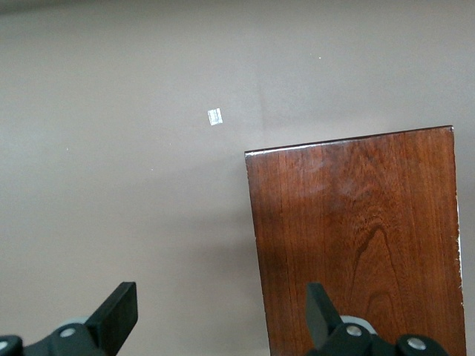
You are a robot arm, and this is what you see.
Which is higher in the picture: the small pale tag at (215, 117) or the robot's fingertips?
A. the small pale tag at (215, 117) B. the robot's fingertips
A
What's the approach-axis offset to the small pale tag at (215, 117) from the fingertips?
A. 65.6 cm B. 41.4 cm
B
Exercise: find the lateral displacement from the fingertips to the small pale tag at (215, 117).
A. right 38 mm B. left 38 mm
B
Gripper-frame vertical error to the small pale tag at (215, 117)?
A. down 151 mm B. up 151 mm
B
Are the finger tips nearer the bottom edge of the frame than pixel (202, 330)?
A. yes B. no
B
